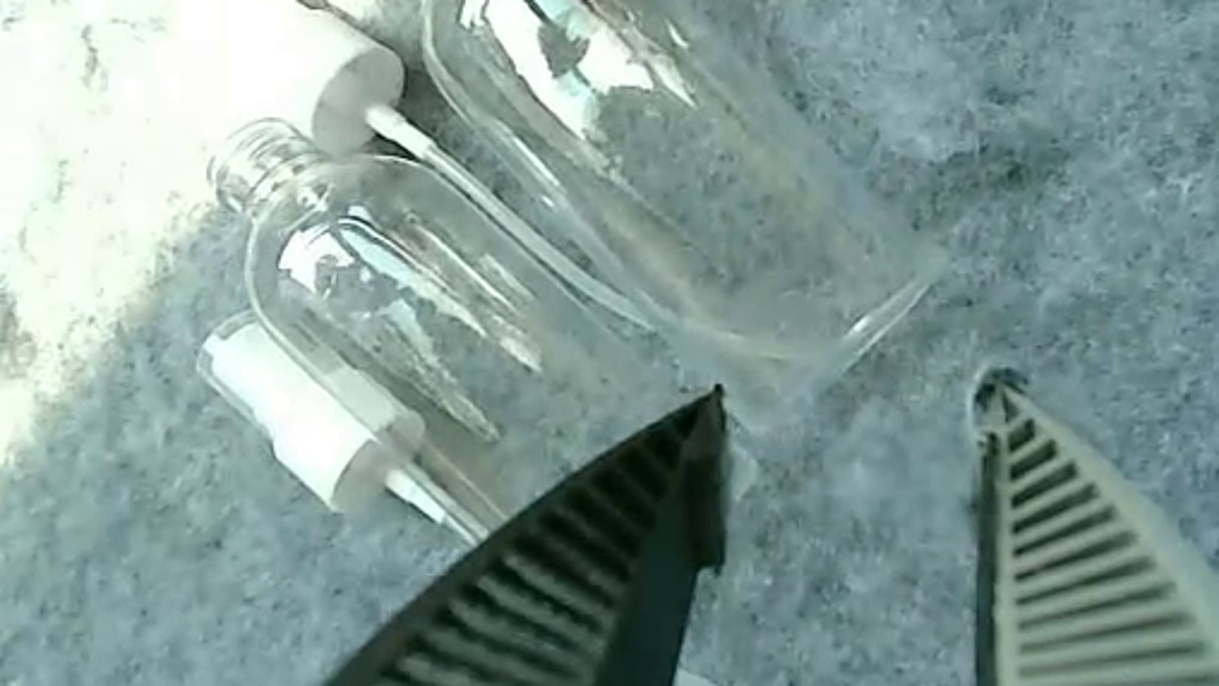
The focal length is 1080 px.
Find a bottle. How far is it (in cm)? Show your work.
Position in the image: (663, 159)
Edge pixels: (536, 224), (715, 36)
Apparent size = √((715 − 536)² + (224 − 36)²) = 260 px
True size ≈ 5.0 cm
Depth = focal length × true size ÷ apparent size = 1080 × 5.0 ÷ 260 = 20.8 cm
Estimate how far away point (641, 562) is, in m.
0.105
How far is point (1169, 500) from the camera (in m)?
0.186
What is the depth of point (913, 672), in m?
0.195
